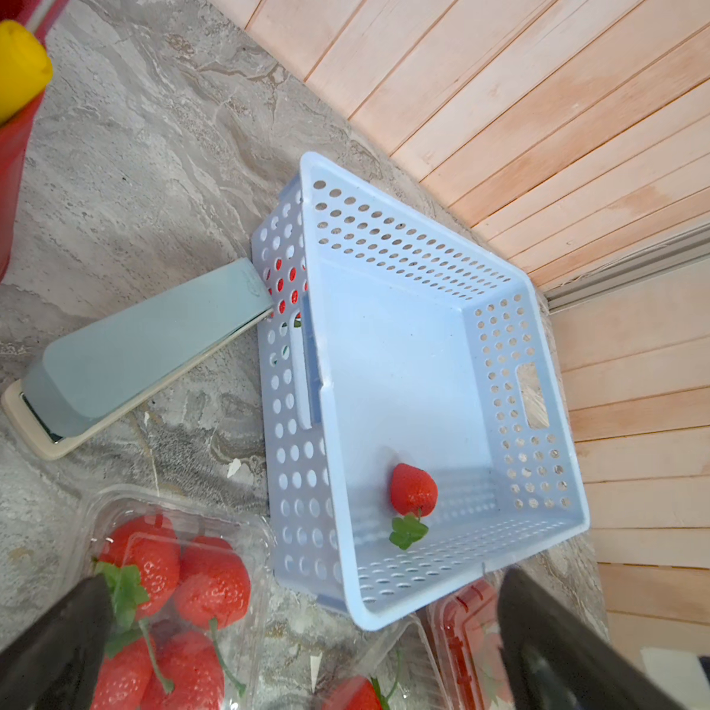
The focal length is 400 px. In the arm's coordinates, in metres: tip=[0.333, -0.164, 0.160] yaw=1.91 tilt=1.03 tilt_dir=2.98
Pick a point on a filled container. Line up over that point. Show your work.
Filled container: at (174, 602)
Going straight down, the gripper lands at: (147, 565)
Error right in the image ≈ 0.016 m
Error up in the image ≈ -0.015 m
Image right, in the arm's axes = (cos(yaw), sin(yaw)) = (cos(1.91), sin(1.91)) = (-0.333, 0.943)
Image up, in the arm's axes = (-sin(yaw), cos(yaw)) = (-0.943, -0.333)
Move = error right × image right + error up × image up = 0.016 × (-0.333, 0.943) + (-0.015) × (-0.943, -0.333) = (0.009, 0.020) m
New position = tip + move = (0.333, -0.164) + (0.009, 0.020) = (0.342, -0.144) m
Length of the move = √(0.009² + 0.020²) = 0.022 m
Lined up already (within 0.02 m)? 0.022 ≥ 0.02, so no
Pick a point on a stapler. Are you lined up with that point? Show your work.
Stapler: at (139, 350)
Going straight down, the gripper lands at: (147, 565)
Error right in the image ≈ -0.024 m
Error up in the image ≈ 0.079 m
Image right, in the arm's axes = (cos(yaw), sin(yaw)) = (cos(1.91), sin(1.91)) = (-0.333, 0.943)
Image up, in the arm's axes = (-sin(yaw), cos(yaw)) = (-0.943, -0.333)
Move = error right × image right + error up × image up = -0.024 × (-0.333, 0.943) + 0.079 × (-0.943, -0.333) = (-0.067, -0.049) m
New position = tip + move = (0.333, -0.164) + (-0.067, -0.049) = (0.266, -0.213) m
Length of the move = √((-0.067)² + (-0.049)²) = 0.083 m
Lined up (within 0.02 m)? 0.083 ≥ 0.02, so no
